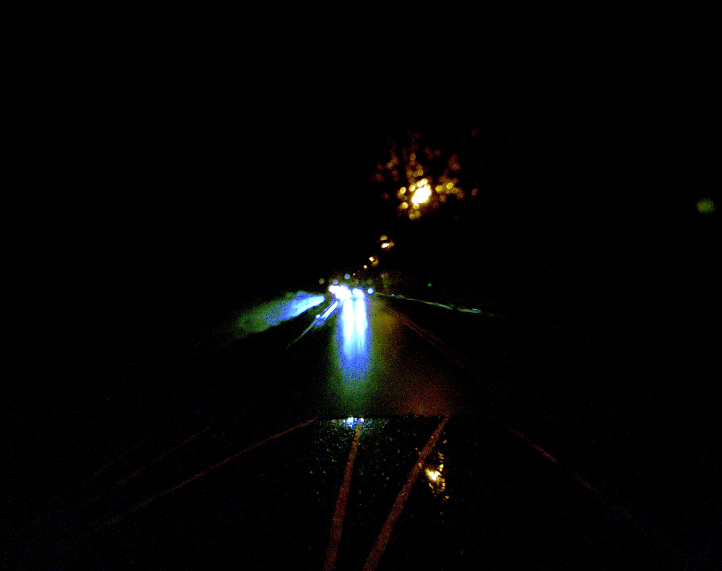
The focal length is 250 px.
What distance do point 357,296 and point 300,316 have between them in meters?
17.9

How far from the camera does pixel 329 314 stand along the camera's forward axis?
15.7 m

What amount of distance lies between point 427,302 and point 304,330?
1380 centimetres

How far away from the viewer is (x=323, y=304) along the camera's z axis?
21.7 meters

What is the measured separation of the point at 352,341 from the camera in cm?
761

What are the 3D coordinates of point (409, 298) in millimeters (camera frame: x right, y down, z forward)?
(4948, 1079, 26813)

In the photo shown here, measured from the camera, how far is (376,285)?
7483cm

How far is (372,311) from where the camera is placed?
1615cm

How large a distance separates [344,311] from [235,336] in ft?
35.1

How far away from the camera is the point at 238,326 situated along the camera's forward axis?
658cm

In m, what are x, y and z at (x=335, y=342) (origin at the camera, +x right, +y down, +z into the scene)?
(-0.83, 1.65, 7.78)

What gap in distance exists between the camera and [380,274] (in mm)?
67173

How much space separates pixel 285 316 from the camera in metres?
10.7

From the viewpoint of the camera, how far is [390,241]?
65.1ft

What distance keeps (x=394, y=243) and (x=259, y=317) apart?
13.4m

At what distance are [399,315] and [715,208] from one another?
33.6ft

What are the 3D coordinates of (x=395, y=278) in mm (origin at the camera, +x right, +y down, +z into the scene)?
(5415, -1675, 42168)
